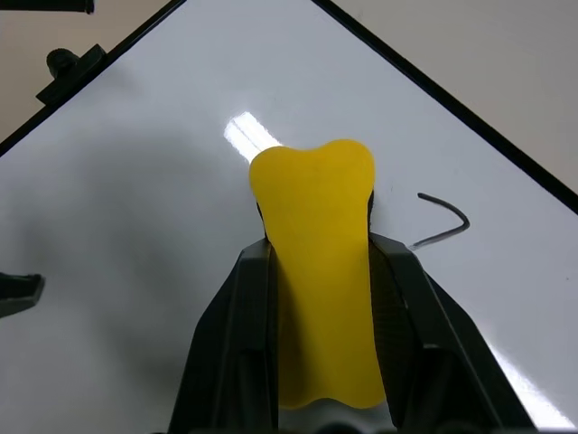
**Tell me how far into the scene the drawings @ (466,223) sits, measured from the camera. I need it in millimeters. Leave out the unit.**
112

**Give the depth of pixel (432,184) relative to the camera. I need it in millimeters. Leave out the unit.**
118

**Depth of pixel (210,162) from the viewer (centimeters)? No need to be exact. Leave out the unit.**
13

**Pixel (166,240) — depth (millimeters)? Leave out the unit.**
123

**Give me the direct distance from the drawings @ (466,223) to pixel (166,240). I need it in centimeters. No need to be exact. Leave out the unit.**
10

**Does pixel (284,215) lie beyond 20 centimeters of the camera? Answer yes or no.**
No.

